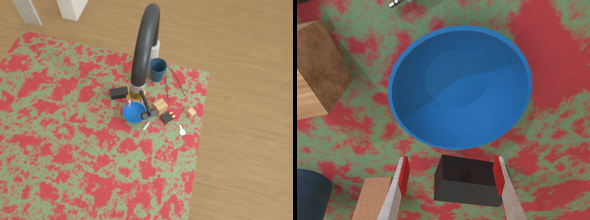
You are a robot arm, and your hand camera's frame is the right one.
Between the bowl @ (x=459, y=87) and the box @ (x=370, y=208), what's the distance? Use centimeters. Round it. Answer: The direct distance between the bowl @ (x=459, y=87) and the box @ (x=370, y=208) works out to 18 cm.
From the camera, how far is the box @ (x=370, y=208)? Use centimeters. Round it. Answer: The box @ (x=370, y=208) sits 24 cm from the camera.
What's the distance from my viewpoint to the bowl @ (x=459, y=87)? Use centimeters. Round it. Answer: In camera coordinates, the bowl @ (x=459, y=87) has a depth of 19 cm.
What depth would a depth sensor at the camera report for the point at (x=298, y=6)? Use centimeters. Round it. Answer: Measured from the camera, the point at (x=298, y=6) is 15 cm away.
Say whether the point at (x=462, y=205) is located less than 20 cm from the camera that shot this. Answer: No.
